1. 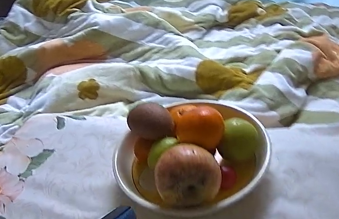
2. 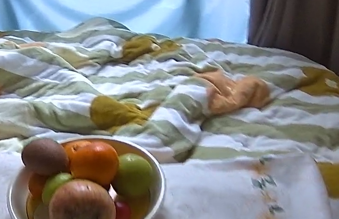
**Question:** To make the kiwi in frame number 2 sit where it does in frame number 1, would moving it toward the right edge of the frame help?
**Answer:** yes

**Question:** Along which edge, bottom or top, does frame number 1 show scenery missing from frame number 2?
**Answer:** bottom

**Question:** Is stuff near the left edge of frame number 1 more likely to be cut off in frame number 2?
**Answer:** yes

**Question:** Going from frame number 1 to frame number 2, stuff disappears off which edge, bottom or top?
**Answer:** bottom

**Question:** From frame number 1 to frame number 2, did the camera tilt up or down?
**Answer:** up

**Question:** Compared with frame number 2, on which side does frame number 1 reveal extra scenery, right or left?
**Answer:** left

